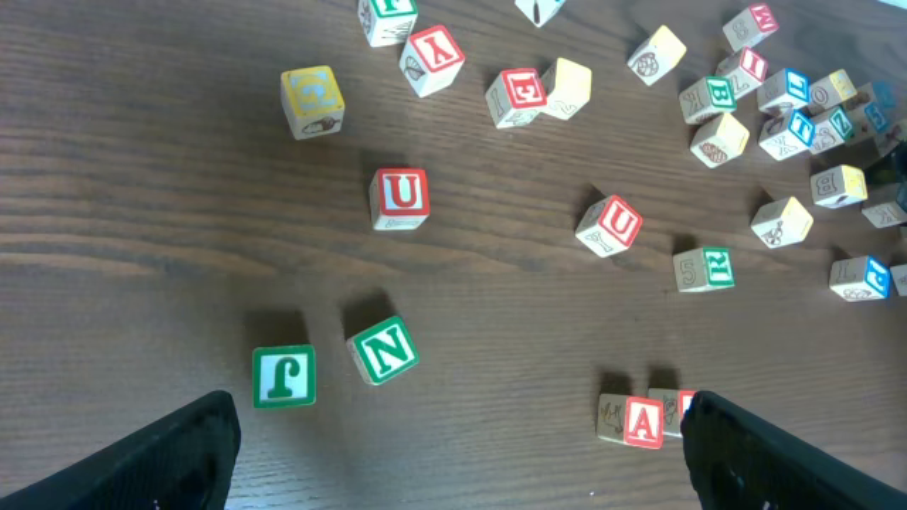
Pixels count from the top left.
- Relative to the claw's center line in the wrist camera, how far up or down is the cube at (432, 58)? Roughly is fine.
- 6 centimetres up
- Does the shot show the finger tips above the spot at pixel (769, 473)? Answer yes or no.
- yes
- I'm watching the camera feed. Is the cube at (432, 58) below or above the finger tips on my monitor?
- above
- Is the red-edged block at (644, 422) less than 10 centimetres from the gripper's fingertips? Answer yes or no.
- no
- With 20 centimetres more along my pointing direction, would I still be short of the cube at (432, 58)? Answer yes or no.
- yes
